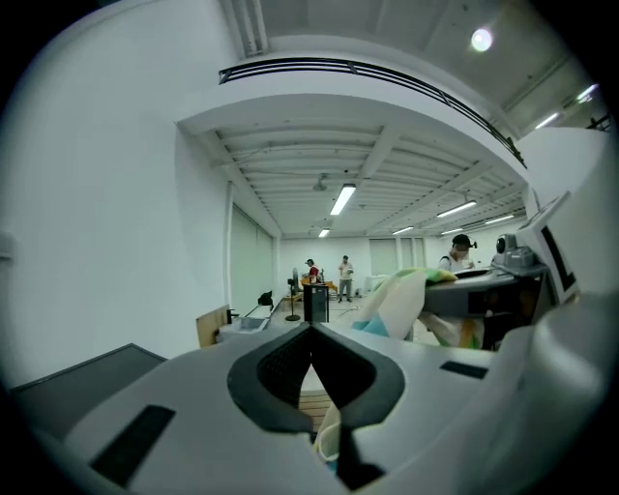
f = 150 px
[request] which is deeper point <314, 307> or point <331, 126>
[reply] point <314, 307>
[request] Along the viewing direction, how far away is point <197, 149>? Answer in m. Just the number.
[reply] 1.09
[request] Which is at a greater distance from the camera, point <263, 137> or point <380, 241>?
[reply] point <380, 241>
